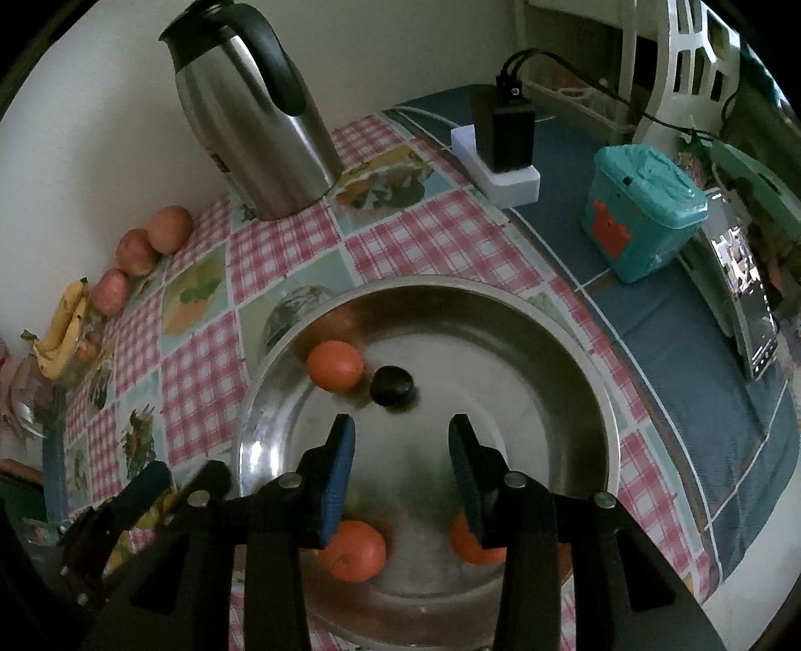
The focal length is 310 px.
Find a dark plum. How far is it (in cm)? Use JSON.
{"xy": [393, 387], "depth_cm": 17.7}
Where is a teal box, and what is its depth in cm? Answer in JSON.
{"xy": [646, 211], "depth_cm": 12.7}
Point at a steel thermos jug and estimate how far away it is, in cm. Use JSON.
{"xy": [251, 110], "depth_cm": 18.9}
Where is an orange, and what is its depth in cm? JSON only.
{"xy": [334, 366], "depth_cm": 18.1}
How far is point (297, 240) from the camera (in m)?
0.276
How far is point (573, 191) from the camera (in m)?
0.233
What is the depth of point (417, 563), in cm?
15.2
